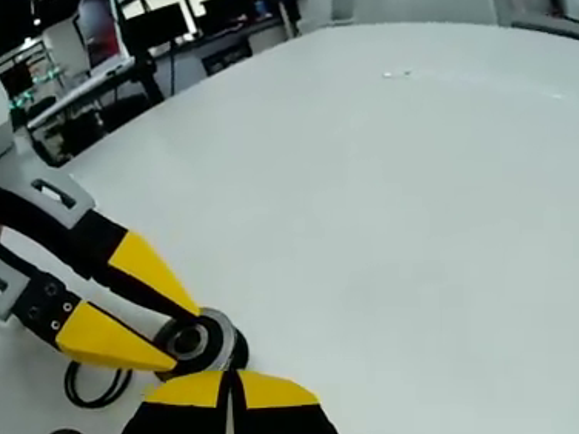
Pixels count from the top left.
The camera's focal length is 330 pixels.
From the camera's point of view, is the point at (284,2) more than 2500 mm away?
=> Nope
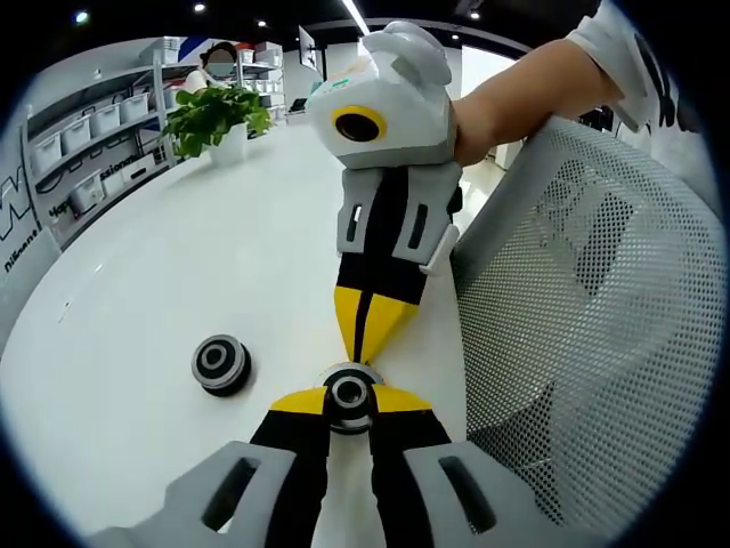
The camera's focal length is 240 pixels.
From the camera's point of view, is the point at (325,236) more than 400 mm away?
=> Nope
